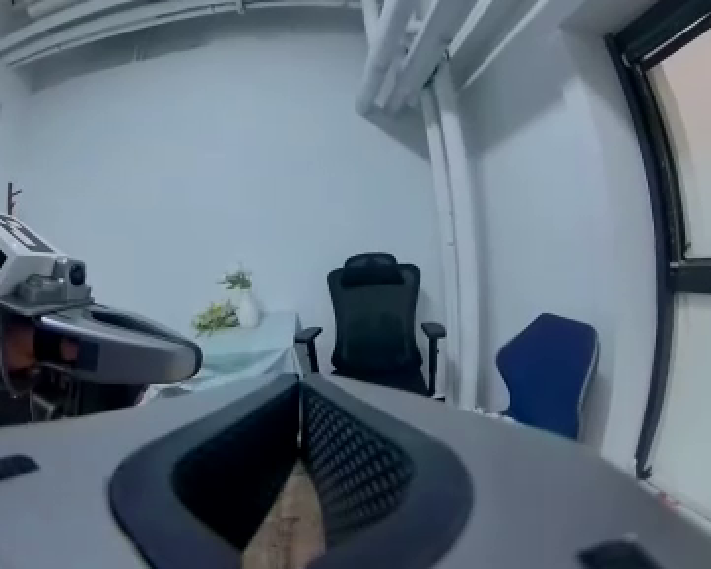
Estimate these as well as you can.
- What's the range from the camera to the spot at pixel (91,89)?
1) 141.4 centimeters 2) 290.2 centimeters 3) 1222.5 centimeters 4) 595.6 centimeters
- 1) 141.4 centimeters
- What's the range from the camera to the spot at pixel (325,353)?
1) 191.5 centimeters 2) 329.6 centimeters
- 1) 191.5 centimeters
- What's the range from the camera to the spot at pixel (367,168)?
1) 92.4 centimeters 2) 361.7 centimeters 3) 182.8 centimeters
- 3) 182.8 centimeters
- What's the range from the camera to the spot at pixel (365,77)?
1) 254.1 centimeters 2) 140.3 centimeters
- 2) 140.3 centimeters
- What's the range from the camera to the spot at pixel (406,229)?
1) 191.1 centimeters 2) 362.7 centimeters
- 1) 191.1 centimeters
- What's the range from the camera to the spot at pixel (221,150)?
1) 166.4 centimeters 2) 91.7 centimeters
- 1) 166.4 centimeters
